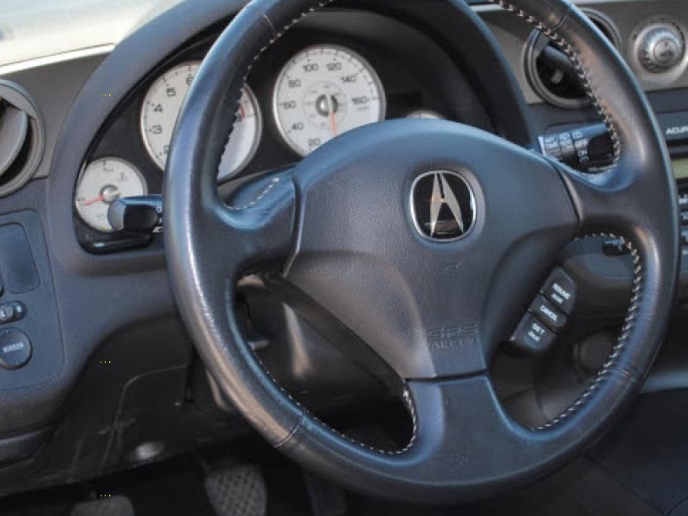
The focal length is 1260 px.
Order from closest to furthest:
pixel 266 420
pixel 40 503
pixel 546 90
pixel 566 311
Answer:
pixel 266 420 → pixel 566 311 → pixel 546 90 → pixel 40 503

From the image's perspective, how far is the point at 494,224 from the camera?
155 centimetres

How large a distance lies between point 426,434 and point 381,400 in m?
0.79

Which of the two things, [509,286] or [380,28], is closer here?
[509,286]

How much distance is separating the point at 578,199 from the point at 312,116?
1.53 ft

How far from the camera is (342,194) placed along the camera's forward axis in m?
1.50

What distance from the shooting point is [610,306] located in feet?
6.91

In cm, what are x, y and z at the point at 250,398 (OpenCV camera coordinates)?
(-10, 15, 138)

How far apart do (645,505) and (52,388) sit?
3.38 ft

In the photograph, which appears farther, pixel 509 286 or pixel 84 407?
pixel 84 407

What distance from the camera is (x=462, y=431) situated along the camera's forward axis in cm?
145

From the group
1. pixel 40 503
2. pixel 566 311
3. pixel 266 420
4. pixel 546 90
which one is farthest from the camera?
pixel 40 503

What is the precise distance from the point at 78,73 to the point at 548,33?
64 centimetres

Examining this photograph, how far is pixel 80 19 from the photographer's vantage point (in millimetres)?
1807

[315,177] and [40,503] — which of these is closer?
[315,177]

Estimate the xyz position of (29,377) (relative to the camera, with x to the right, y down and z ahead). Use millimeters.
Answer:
(-426, 162, 1717)

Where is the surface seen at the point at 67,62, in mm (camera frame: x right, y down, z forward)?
(-379, -267, 1731)

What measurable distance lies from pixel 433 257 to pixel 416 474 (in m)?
0.27

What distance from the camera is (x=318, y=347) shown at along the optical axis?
5.83ft

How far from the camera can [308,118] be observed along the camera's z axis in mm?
1877

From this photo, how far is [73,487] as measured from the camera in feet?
8.58

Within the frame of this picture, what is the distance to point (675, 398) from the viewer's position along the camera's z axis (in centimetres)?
238

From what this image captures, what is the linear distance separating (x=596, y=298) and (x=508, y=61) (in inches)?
17.8
